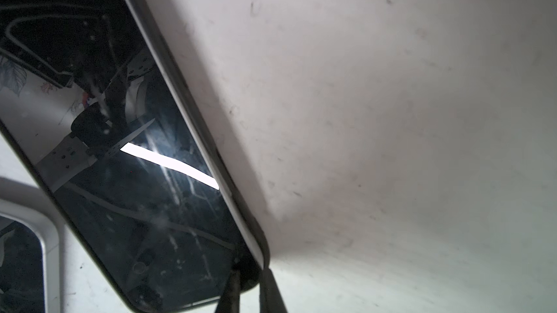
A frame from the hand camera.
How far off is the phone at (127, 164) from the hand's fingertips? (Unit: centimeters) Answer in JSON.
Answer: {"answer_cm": 6.5}
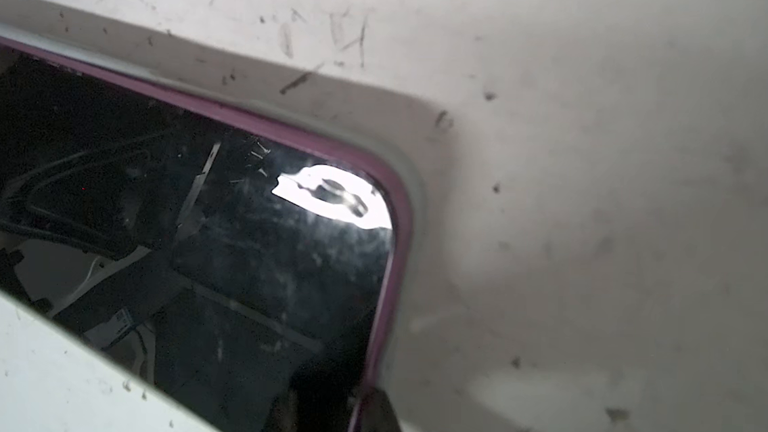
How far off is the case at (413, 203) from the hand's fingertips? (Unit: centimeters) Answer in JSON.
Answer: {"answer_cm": 4.5}
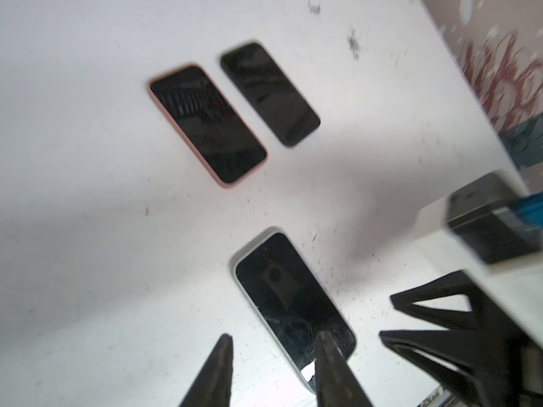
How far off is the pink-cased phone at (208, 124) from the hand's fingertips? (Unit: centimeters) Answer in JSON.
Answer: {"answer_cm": 25.2}
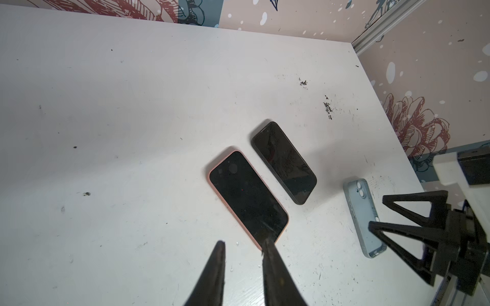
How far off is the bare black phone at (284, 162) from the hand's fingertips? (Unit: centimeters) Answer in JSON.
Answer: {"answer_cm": 24.9}
